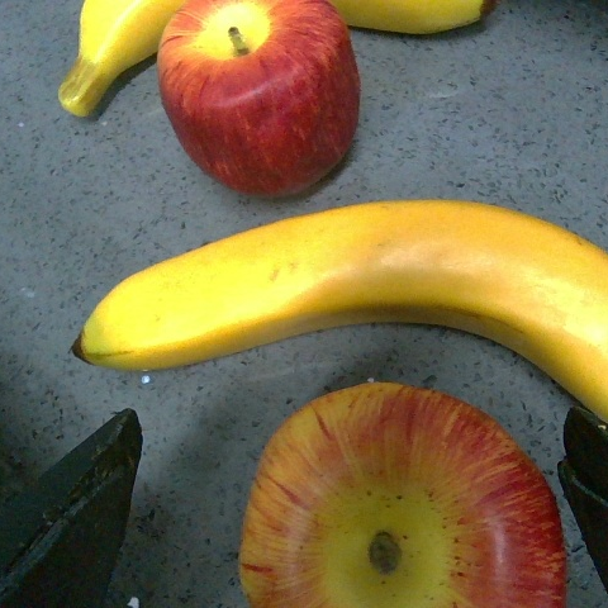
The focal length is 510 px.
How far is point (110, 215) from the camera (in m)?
0.217
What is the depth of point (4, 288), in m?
0.210
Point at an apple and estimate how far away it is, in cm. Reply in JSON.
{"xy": [260, 76], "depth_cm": 14.9}
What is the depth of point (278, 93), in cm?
15.0
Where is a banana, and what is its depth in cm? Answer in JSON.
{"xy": [495, 272], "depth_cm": 14.1}
